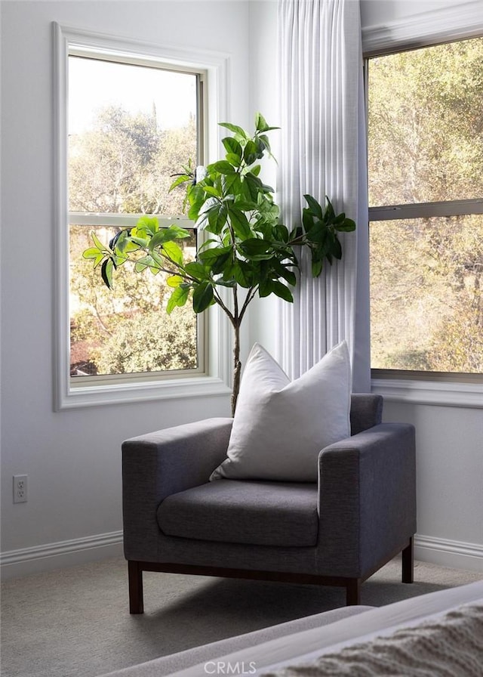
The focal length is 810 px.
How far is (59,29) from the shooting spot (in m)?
3.43

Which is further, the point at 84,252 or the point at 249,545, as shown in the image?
the point at 84,252

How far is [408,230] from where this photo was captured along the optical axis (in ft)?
11.9

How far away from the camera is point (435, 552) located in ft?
11.4

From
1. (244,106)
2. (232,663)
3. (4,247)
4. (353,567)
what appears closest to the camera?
(232,663)

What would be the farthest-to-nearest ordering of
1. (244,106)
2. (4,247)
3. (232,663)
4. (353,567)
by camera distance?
(244,106) → (4,247) → (353,567) → (232,663)

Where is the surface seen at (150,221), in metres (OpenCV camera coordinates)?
(-0.40, -0.51, 3.55)

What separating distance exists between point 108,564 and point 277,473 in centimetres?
103

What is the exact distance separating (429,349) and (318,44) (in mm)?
1477

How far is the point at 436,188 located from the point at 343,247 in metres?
0.47

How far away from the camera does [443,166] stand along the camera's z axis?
351 centimetres

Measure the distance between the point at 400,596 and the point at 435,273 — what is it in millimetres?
1376

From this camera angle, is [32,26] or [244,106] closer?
[32,26]

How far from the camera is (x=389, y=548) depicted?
288 centimetres

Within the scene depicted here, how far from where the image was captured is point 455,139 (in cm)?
346

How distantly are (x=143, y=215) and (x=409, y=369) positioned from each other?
1.43 metres

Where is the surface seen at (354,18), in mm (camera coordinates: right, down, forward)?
(499, -1414, 3576)

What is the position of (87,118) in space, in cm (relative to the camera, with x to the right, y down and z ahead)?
(-70, -100, 369)

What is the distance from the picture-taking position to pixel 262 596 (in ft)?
9.94

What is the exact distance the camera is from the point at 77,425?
3.54m

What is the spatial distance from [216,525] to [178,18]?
2.45m

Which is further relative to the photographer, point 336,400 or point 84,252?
point 84,252

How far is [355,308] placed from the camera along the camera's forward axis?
3592 mm
